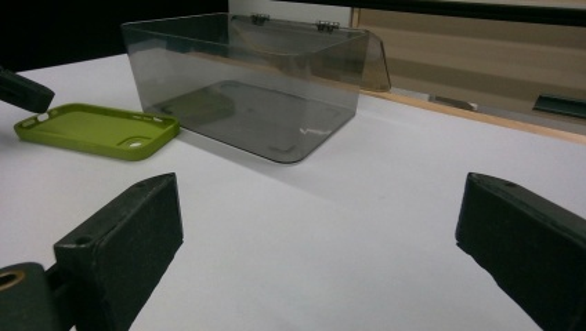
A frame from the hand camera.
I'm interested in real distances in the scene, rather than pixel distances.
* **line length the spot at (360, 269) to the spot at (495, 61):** 1304 mm.
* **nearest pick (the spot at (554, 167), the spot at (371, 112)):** The spot at (554, 167).
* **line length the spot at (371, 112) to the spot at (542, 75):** 1105 mm.
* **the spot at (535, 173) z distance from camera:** 276 mm.
